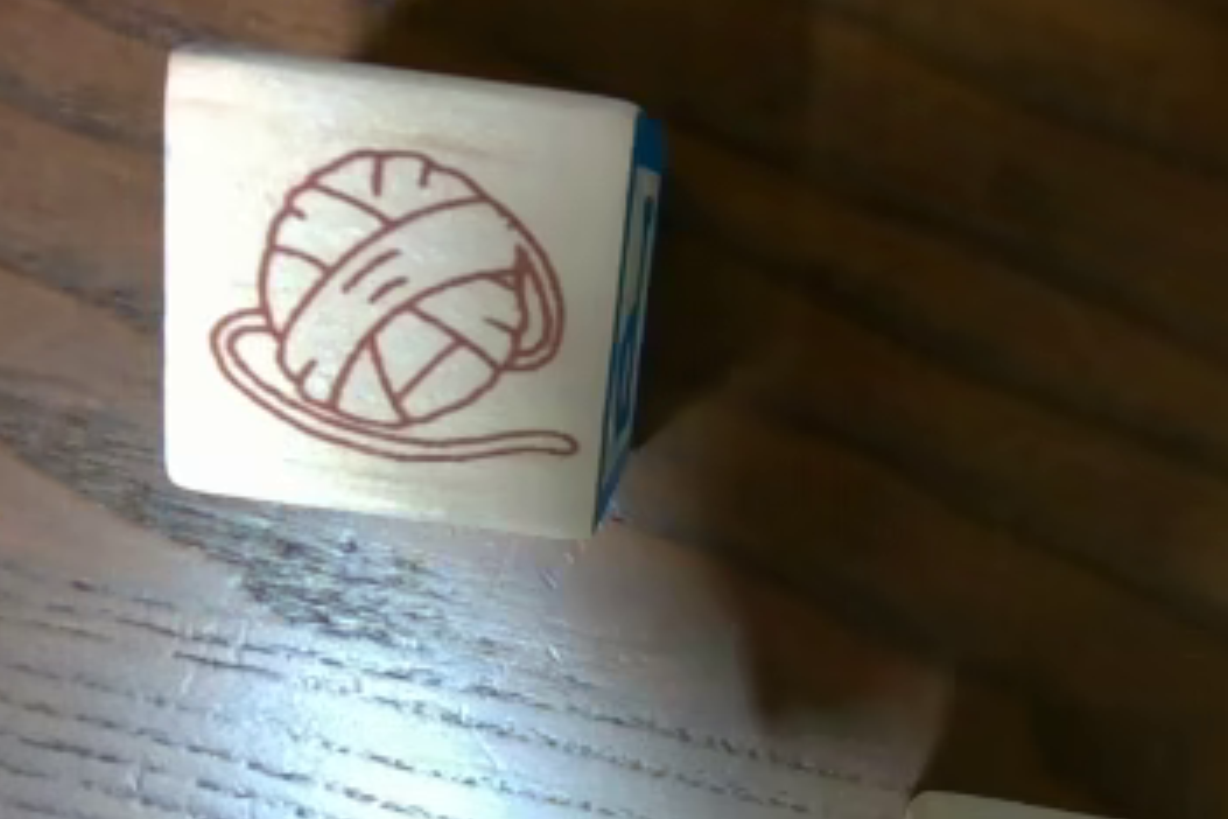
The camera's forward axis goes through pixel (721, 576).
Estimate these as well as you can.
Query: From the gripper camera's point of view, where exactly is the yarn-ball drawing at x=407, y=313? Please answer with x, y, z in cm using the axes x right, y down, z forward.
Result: (-2.1, -1.7, 7.5)
